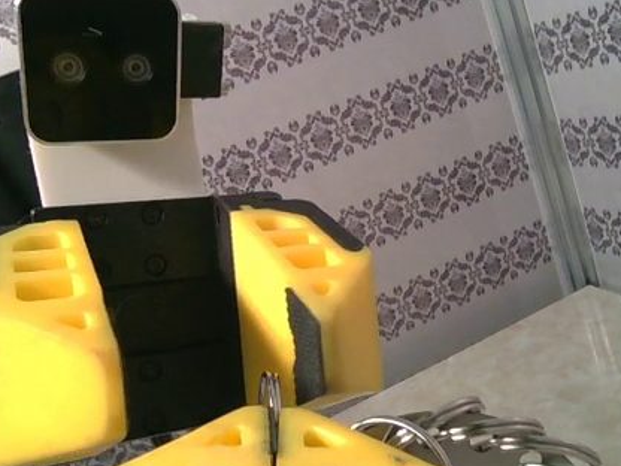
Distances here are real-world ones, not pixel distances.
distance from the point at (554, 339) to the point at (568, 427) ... 17.6 cm
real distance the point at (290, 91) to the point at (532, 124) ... 35.2 cm
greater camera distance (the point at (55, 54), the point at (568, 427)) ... the point at (568, 427)
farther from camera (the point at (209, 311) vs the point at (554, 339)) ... the point at (554, 339)
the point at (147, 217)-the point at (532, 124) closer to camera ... the point at (147, 217)
